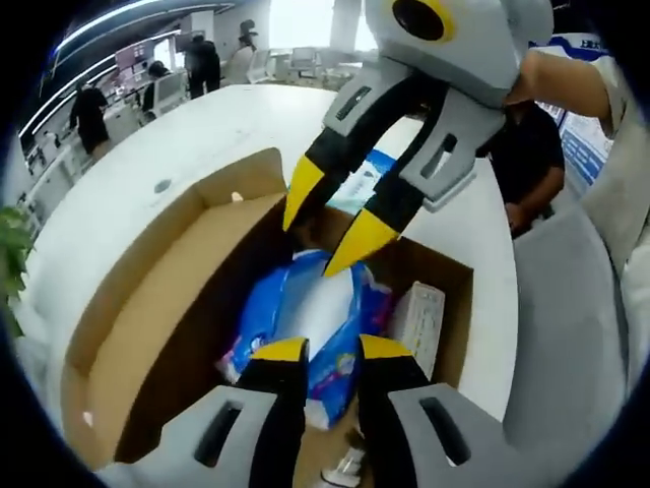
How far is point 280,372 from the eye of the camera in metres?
0.071

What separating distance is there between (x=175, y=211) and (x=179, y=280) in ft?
0.412

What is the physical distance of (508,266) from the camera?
247 millimetres

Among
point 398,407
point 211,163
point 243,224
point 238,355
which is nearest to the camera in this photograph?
point 398,407

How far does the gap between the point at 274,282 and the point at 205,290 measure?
51 millimetres

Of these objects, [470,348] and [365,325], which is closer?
[365,325]

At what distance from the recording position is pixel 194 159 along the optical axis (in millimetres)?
336

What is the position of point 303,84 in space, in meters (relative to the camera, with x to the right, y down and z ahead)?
(-0.586, -3.076, 3.353)

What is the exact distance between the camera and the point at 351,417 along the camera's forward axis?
130mm

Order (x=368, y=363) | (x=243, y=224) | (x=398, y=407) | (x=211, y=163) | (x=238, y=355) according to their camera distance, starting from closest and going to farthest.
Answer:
(x=398, y=407)
(x=368, y=363)
(x=238, y=355)
(x=243, y=224)
(x=211, y=163)

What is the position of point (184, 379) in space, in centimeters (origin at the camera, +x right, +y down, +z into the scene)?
(-10.0, 9.2, 9.5)

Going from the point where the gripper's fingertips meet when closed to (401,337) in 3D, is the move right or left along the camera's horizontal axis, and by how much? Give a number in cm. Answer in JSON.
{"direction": "right", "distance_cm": 4.7}

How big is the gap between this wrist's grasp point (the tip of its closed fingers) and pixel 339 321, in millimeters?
13

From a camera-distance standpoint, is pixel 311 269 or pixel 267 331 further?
pixel 311 269

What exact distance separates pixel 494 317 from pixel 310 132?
46.4 centimetres

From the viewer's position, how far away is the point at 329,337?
0.425 ft

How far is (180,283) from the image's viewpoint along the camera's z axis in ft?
0.394

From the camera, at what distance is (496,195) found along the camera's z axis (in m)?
0.361

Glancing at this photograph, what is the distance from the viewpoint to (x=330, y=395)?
4.62 inches

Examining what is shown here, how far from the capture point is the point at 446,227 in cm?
27.9

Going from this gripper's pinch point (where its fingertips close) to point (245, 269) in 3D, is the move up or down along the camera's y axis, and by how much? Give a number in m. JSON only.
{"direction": "up", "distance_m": 0.031}

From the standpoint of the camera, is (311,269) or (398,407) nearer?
(398,407)

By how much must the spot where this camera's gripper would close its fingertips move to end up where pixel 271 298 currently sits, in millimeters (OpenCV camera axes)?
(-39, -12, 15)

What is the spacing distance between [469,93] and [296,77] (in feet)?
15.942

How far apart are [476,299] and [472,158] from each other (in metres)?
0.205

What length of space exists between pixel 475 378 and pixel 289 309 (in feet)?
0.669

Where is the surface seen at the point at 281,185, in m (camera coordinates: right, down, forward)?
(-0.040, -0.044, 0.161)
